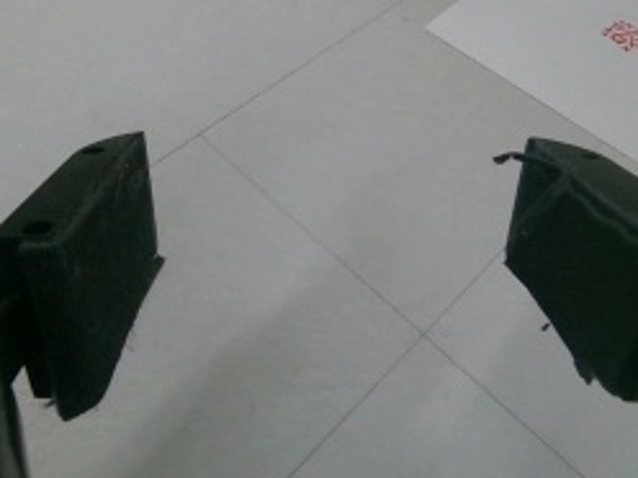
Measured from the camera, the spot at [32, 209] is 80 mm away.
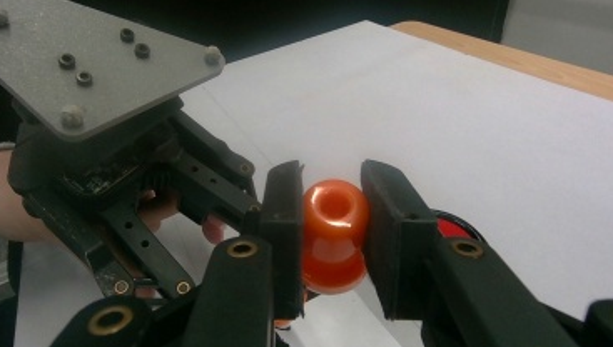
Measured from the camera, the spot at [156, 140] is 157 mm away.
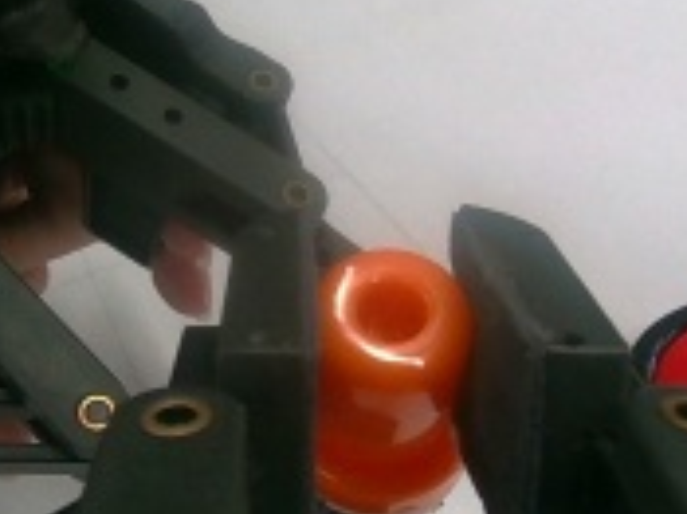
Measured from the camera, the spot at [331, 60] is 355 mm away.
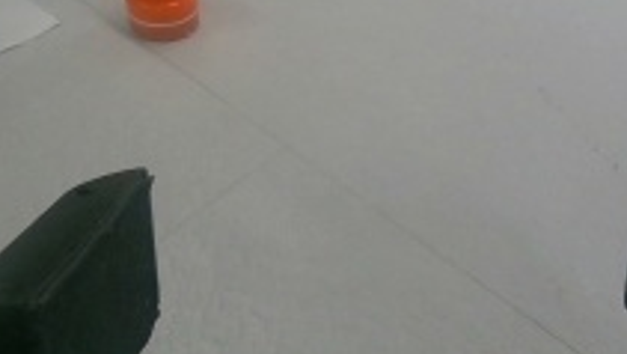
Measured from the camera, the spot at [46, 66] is 229 mm away.
